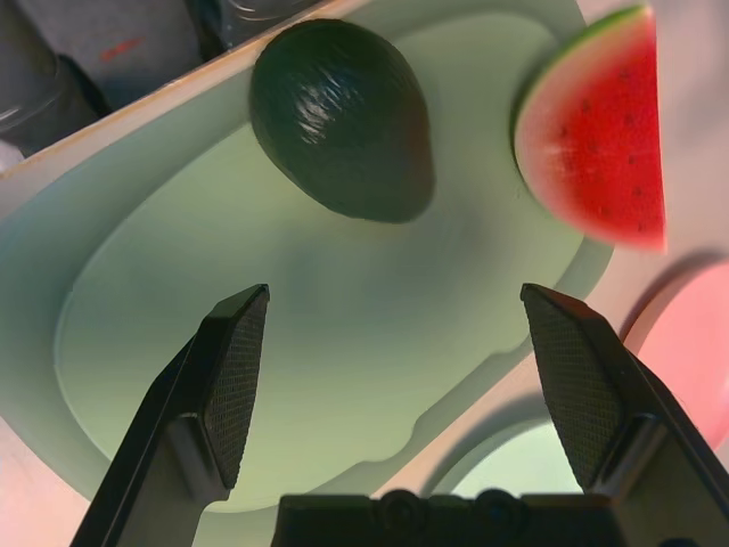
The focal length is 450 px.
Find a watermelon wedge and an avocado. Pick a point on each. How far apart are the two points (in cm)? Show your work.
Watermelon wedge: pixel (586, 130), depth ≈ 22.2 cm
Avocado: pixel (340, 122), depth ≈ 16.0 cm
Offset in the image plane ≈ 12.1 cm
Depth offset = 22.2 - 16.0 = 6.2 cm
Total distance = √(offset in the image plane² + depth offset²) = √(12.1² + 6.2²) = 13.6 cm
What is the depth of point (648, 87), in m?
0.22
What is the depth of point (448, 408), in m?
0.26
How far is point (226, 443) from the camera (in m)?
0.09
